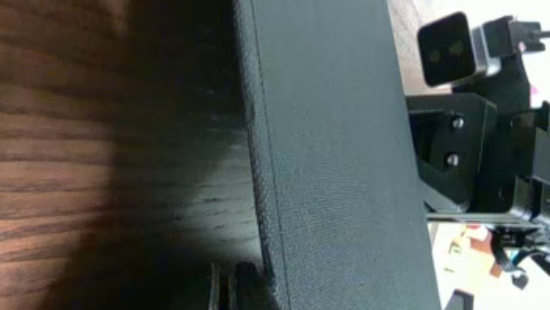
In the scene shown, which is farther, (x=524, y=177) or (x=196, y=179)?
(x=524, y=177)

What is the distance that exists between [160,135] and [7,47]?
0.06 meters

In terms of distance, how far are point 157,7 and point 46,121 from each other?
1.78 inches

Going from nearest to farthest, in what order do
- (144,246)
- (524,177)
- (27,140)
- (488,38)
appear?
1. (27,140)
2. (144,246)
3. (524,177)
4. (488,38)

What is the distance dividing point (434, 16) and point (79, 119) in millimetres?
450

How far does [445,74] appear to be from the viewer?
33.0 cm

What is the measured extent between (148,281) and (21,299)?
5.2cm

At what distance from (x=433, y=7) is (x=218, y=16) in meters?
0.37

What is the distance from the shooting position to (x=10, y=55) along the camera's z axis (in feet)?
0.32

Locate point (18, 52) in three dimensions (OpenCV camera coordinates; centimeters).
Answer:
(-5.3, -2.1, 9.9)

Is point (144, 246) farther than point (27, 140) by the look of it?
Yes

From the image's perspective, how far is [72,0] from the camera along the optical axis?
108mm

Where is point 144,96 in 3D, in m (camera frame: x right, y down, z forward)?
(-0.037, -0.017, 0.141)

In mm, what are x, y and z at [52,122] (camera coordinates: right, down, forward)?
(-52, -7, 113)

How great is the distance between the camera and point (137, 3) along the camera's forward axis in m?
0.13

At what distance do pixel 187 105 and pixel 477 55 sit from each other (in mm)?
217

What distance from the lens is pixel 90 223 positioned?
0.442ft

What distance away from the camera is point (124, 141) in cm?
13.8

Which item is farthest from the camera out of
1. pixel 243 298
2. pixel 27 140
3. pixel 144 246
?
pixel 144 246

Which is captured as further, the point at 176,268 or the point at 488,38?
the point at 488,38

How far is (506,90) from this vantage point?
31.1 cm

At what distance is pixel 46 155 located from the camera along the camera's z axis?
0.375 ft

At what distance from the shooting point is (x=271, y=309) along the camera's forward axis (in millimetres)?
74
